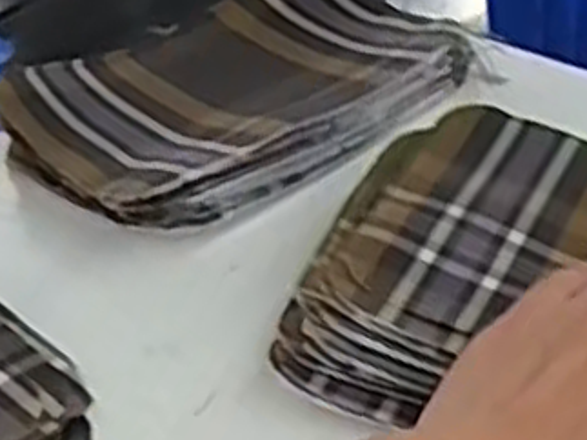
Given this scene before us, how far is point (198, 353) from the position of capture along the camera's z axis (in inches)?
18.42

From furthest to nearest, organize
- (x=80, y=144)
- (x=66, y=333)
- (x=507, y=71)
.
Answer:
1. (x=507, y=71)
2. (x=80, y=144)
3. (x=66, y=333)

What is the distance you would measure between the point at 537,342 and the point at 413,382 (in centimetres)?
5.5

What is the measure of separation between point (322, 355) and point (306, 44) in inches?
8.78

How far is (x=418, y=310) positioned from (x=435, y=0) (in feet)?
3.39

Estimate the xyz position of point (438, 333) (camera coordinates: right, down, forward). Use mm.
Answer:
(52, 40, 439)

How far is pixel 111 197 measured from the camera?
0.51 m

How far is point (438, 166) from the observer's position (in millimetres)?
511

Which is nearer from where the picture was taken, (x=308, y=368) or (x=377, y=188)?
(x=308, y=368)

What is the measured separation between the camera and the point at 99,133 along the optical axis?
1.821 feet

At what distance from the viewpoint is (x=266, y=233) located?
0.52 metres

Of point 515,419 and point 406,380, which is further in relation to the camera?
point 406,380

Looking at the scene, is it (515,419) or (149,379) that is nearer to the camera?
(515,419)

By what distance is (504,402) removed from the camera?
1.204 ft

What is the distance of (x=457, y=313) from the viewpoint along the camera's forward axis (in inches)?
17.68

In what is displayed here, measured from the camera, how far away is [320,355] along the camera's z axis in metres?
0.44

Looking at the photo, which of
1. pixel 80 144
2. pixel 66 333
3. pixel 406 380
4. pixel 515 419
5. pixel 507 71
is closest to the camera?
pixel 515 419

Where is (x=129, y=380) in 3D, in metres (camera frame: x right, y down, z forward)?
(-0.059, 0.058, 0.455)

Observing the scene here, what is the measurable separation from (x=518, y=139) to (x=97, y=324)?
19.2cm

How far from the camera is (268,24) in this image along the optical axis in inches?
24.71

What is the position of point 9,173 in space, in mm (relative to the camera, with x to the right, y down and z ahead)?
(-127, -21, 571)

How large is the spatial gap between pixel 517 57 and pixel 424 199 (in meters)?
0.15

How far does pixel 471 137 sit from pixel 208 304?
0.13 m
